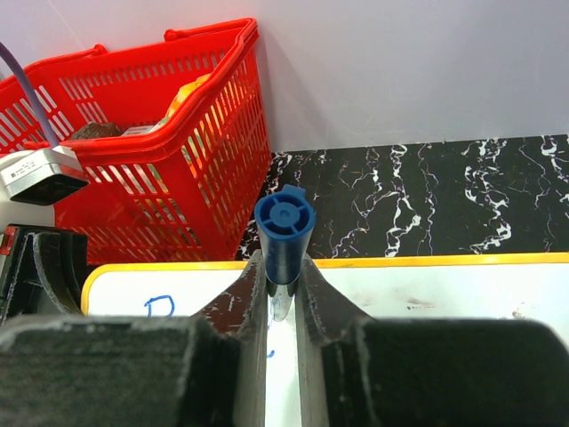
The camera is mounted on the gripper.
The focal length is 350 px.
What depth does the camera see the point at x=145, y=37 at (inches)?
22.3 inches.
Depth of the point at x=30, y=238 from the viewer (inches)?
9.8 inches.
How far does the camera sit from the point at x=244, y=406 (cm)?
6.4 centimetres.
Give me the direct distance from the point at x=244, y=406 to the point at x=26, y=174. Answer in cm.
26.4 centimetres.
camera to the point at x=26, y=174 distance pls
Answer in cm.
24.7 centimetres.
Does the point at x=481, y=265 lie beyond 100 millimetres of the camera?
Yes.
